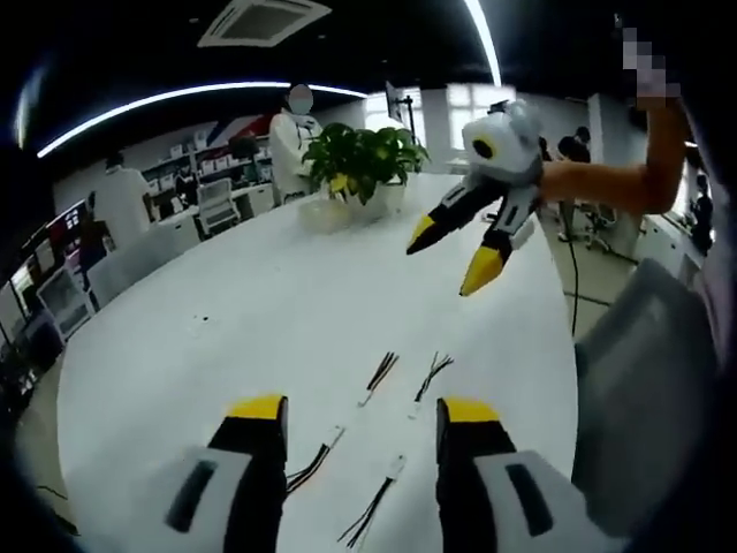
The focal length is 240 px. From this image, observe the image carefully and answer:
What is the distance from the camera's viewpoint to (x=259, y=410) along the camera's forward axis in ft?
0.28

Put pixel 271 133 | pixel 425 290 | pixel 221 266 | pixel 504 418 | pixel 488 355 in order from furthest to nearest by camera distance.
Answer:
pixel 271 133, pixel 221 266, pixel 425 290, pixel 488 355, pixel 504 418

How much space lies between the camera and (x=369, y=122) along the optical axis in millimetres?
5277

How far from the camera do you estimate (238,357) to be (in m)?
0.31

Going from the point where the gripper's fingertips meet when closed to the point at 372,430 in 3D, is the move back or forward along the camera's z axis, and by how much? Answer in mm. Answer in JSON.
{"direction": "forward", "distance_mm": 89}

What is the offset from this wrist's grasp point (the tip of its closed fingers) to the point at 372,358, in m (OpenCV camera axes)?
(0.010, 0.041, 0.172)

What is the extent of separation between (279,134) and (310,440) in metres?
1.63

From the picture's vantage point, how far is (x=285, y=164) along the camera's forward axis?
136.8 cm

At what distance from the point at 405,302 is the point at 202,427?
350 millimetres

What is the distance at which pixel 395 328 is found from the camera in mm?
338

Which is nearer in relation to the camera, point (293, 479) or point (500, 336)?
point (293, 479)

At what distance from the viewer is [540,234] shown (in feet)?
1.92

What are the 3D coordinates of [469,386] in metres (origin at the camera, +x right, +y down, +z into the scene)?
(0.117, 0.114, 0.242)

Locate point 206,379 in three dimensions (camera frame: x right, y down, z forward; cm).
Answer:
(-22.7, 13.4, 27.3)

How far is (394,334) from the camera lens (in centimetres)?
33.0

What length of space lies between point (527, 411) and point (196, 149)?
6.38 m

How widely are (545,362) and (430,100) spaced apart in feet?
20.57

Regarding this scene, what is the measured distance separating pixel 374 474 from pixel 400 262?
0.40 meters

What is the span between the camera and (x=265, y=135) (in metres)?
4.82

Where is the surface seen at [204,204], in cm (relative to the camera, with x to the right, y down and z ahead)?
(-192.4, -96.5, 230.9)

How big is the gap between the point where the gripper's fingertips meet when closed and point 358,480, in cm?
13.3

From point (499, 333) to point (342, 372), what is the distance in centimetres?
22.0

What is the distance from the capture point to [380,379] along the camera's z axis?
26.8cm

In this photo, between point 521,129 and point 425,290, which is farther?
point 425,290

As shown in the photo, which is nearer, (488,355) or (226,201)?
(488,355)

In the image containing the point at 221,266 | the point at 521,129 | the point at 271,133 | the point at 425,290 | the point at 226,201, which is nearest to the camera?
the point at 521,129

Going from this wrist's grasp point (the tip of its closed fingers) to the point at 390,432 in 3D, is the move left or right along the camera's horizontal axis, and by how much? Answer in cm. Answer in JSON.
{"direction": "right", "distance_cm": 2.7}
